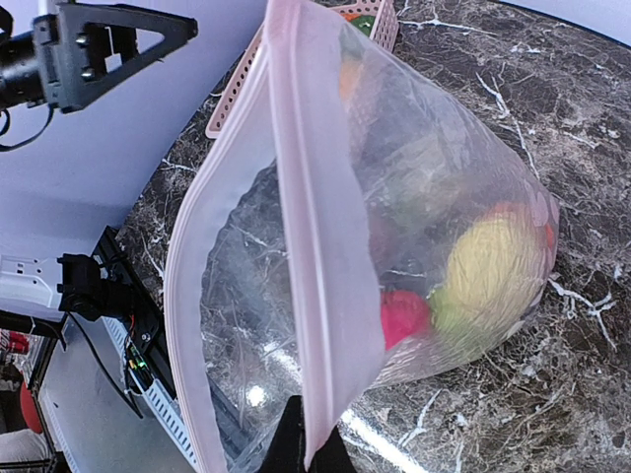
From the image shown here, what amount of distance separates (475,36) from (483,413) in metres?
0.479

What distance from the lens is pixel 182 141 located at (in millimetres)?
604

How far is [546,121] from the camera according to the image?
0.312m

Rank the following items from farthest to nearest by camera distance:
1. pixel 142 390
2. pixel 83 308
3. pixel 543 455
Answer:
pixel 142 390 > pixel 83 308 > pixel 543 455

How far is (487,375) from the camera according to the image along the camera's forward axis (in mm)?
274

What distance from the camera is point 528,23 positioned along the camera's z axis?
1.152 feet

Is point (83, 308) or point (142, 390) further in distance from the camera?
point (142, 390)

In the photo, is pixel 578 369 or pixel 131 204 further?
pixel 131 204

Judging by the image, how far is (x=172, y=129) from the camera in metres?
0.639

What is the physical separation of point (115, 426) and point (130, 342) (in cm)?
16.4

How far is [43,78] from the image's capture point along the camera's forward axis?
14.9 cm

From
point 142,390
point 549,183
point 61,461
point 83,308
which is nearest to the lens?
point 549,183

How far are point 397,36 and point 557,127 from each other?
0.908ft

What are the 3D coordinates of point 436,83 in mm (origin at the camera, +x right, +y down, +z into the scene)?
(172, -204, 394)

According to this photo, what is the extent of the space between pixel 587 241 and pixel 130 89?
729mm

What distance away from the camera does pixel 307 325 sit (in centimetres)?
5.4

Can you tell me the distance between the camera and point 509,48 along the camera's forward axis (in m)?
0.357

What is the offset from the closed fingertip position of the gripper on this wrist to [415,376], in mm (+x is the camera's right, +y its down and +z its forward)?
(105, 83, 202)

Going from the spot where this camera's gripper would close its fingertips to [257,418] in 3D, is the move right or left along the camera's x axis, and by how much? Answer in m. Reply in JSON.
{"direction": "left", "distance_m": 0.059}

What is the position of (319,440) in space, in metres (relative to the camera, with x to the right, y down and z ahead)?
(0.003, 0.046, 0.068)

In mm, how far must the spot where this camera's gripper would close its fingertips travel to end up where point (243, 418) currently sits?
336

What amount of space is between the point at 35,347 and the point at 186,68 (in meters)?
0.814

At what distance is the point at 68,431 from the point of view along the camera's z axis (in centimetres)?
53.2

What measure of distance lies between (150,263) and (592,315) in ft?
2.042

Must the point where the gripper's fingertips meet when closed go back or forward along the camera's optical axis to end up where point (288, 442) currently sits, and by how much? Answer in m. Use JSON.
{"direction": "back", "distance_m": 0.026}

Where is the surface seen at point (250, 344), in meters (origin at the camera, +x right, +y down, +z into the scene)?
(-0.069, 0.132, 0.400)
